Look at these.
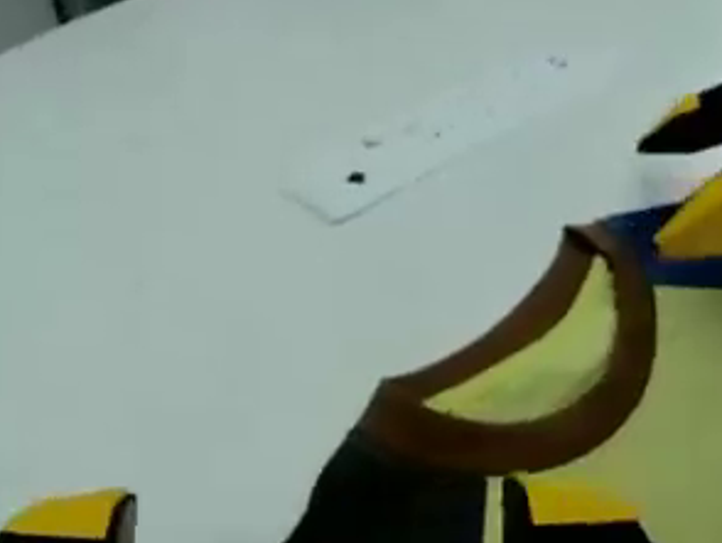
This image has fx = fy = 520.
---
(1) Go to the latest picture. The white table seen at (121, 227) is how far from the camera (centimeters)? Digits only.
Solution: 26
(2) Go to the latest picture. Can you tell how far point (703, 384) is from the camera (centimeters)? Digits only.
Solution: 17
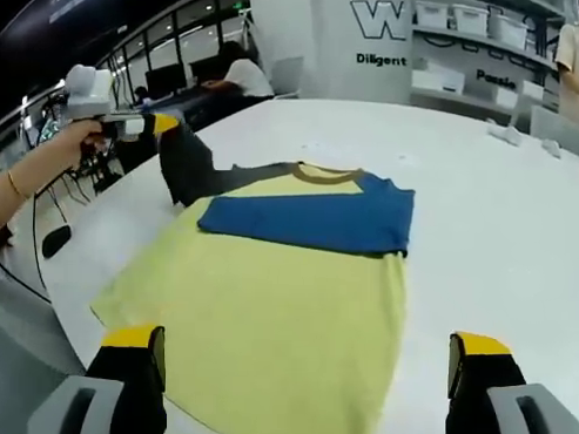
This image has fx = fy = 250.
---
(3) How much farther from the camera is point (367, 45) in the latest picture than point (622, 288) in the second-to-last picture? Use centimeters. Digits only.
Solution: 182
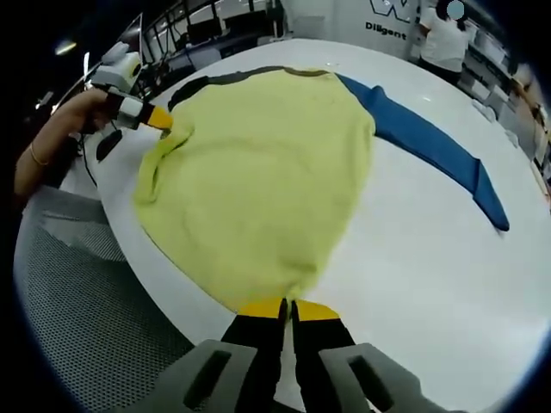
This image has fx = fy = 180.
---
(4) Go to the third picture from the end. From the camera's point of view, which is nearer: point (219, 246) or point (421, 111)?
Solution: point (219, 246)
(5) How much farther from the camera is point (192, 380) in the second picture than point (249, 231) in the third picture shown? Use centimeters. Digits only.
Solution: 3
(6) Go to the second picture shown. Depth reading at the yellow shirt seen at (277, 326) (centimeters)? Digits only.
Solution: 22
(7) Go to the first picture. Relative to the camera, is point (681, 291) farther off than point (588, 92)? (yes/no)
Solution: no
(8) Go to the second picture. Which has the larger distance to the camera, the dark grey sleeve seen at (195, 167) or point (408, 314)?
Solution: dark grey sleeve seen at (195, 167)
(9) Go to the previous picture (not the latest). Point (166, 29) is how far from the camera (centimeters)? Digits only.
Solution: 314
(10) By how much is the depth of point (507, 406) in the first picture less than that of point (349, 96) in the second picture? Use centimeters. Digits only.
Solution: 227
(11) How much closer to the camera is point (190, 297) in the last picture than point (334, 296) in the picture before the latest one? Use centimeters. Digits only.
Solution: 12
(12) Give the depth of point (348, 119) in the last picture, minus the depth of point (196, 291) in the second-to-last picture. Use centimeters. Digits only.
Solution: -6
